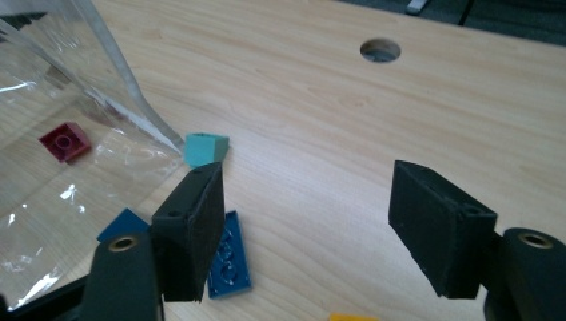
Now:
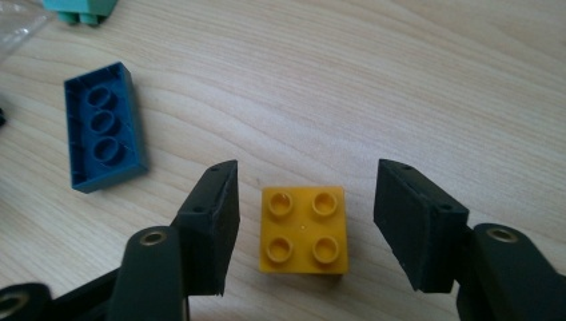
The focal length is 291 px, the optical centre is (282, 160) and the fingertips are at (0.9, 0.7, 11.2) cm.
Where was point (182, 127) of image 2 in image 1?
[271, 257]
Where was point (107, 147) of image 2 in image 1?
[227, 270]
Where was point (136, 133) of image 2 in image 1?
[245, 260]
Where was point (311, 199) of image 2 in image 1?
out of view
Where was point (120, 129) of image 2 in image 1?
[234, 256]
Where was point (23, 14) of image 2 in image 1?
[165, 158]
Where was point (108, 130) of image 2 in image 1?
[228, 257]
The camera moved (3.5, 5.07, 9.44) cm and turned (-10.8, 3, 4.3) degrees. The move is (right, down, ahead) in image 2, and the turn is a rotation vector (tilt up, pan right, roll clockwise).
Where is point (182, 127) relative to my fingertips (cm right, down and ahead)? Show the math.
In image 1: (271, 257)
Lens distortion: small
Without the rotation = (271, 257) rotated by (10.8, -3, -4.3) degrees = (261, 200)
Shift in x = 261 - 182 = 79 px
Pixels from centre = 261 - 282 = -21 px
Depth = (focal length * move right - pixels from centre * move ahead) / shift = (291 * 3.5 - (-21) * 9.44) / 79 = (1018.5 - (-198.24)) / 79 = 1216.74 / 79 = 15.4 cm
Right of the camera = (x - centre x) * depth / focal length = (182 - 282) * 15.4 / 291 = -5.3 cm
Down from the camera = (y - centre y) * depth / focal length = (127 - 160) * 15.4 / 291 = -1.7 cm
From the fingertips = (right, down, depth) - fingertips = (-5.3, -1.7, 15.4) - (0.9, 0.7, 11.2) = (-6.2, -2.4, 4.2) cm
Between the fingers? no
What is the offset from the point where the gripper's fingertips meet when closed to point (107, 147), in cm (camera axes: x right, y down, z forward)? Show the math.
In image 1: (227, 270)
Lens distortion: small
Without the rotation = (227, 270) rotated by (10.8, -3, -4.3) degrees = (220, 216)
Shift in x = 220 - 107 = 113 px
Pixels from centre = 220 - 282 = -62 px
Depth = (focal length * move right - pixels from centre * move ahead) / shift = (291 * 3.5 - (-62) * 9.44) / 113 = (1018.5 - (-585.28)) / 113 = 1603.78 / 113 = 14.2 cm
Right of the camera = (x - centre x) * depth / focal length = (107 - 282) * 14.2 / 291 = -8.5 cm
Down from the camera = (y - centre y) * depth / focal length = (147 - 160) * 14.2 / 291 = -0.6 cm
From the fingertips = (right, down, depth) - fingertips = (-8.5, -0.6, 14.2) - (0.9, 0.7, 11.2) = (-9.4, -1.3, 3.0) cm
Between the fingers? no
